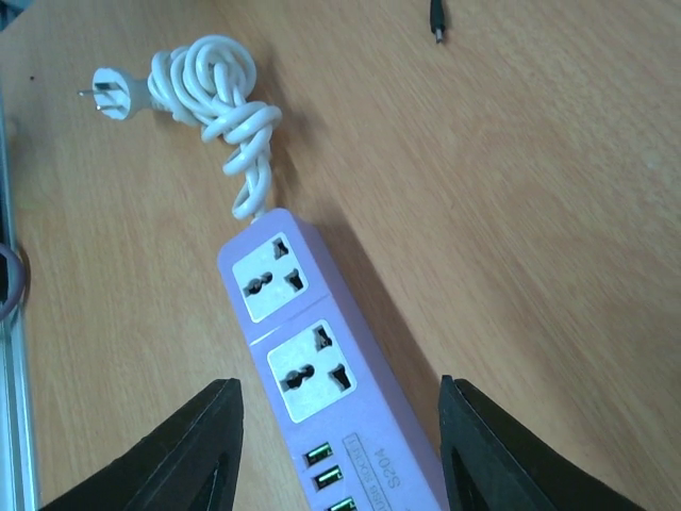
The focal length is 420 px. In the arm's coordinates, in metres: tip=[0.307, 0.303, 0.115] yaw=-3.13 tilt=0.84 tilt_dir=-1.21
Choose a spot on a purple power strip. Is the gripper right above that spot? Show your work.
Purple power strip: pixel (363, 455)
Going straight down, the gripper lands at: (426, 397)
Error right in the image ≈ -0.020 m
Error up in the image ≈ -0.022 m
Image right, in the arm's axes = (cos(yaw), sin(yaw)) = (cos(-3.13), sin(-3.13)) = (-1.000, -0.012)
Image up, in the arm's axes = (-sin(yaw), cos(yaw)) = (0.012, -1.000)
Move = error right × image right + error up × image up = -0.020 × (-1.000, -0.012) + (-0.022) × (0.012, -1.000) = (0.020, 0.022) m
New position = tip + move = (0.307, 0.303) + (0.020, 0.022) = (0.327, 0.325) m
Distance to move = √(0.020² + 0.022²) = 0.030 m
Lined up (within 0.02 m)? 0.030 ≥ 0.02, so no
